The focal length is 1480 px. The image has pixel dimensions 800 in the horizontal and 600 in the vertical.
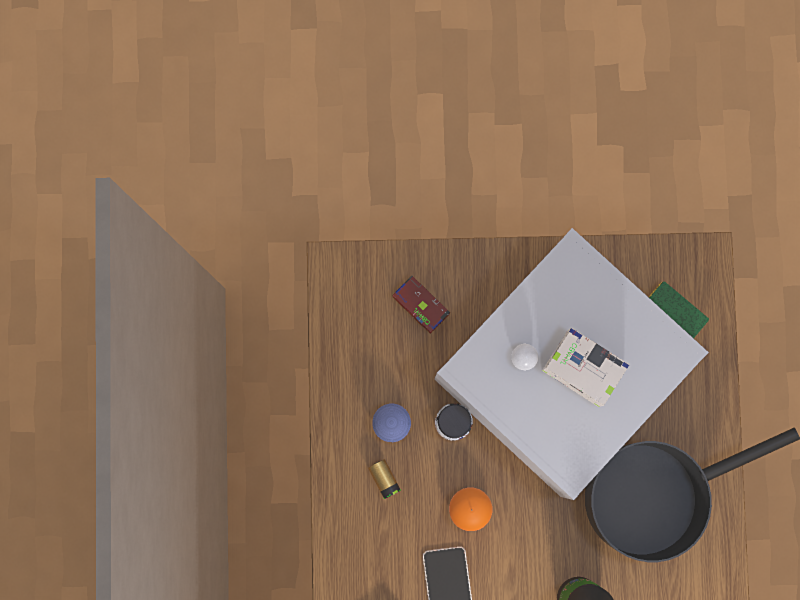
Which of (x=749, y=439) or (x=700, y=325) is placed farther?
(x=749, y=439)

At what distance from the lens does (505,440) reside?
2.470 metres

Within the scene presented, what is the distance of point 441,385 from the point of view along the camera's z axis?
258.4 cm

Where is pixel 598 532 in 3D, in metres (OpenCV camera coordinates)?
(0.334, 0.392, 2.496)

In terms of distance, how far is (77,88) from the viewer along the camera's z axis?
3442mm

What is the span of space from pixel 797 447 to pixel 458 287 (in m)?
1.145

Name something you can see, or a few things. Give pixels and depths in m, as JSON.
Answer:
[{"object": "box", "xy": [585, 367], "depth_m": 2.334}, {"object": "pot", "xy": [660, 497], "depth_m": 2.568}]

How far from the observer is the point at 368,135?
11.252 feet

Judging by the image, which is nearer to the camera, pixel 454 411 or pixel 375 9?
pixel 454 411

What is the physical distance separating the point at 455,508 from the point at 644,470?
0.341 metres

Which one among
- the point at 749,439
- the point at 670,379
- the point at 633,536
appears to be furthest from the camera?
the point at 749,439

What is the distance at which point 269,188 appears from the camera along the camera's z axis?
3.417 meters

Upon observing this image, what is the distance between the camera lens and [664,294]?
2570mm

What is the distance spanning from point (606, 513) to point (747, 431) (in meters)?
0.904

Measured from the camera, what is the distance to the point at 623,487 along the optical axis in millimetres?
2570

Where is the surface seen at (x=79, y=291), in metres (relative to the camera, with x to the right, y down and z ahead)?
(-0.734, -0.019, 3.392)

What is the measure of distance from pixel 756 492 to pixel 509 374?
1177 millimetres

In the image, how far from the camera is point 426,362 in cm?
259.7
